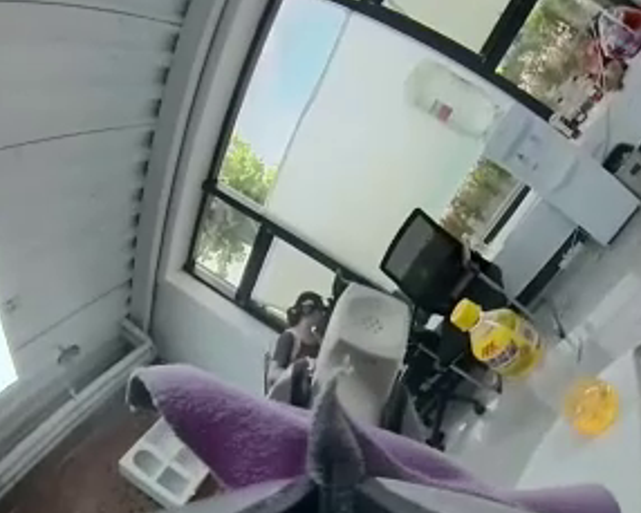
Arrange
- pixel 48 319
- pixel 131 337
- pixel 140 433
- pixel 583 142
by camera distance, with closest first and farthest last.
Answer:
pixel 583 142 < pixel 48 319 < pixel 140 433 < pixel 131 337

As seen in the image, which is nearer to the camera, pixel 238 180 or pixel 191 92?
pixel 191 92

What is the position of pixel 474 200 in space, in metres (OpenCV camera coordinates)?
(1.119, -0.435, 2.356)

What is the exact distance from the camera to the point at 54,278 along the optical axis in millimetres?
2240

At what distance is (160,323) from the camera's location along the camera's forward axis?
351.4cm

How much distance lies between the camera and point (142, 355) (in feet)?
10.84

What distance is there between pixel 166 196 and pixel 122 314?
1.54 metres

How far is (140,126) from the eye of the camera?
2.37m

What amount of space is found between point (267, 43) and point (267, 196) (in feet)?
4.02

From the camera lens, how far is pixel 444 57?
201.6 centimetres

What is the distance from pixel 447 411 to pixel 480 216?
1461 millimetres

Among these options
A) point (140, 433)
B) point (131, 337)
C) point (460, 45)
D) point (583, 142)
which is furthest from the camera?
point (131, 337)

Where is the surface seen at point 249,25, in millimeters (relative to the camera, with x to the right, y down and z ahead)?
(-528, -1734, 2319)

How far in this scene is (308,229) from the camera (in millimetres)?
2875

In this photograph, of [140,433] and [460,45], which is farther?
[140,433]

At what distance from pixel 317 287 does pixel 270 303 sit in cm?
57.7

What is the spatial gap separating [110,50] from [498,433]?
314.4 centimetres

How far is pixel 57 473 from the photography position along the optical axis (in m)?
2.23

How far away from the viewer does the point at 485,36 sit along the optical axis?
1.92 meters

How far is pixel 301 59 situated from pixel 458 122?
139.1 cm

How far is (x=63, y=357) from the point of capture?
2.14 m

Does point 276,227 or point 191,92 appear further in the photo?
point 276,227

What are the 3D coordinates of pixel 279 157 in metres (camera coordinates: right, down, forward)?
(-0.340, -0.813, 2.764)
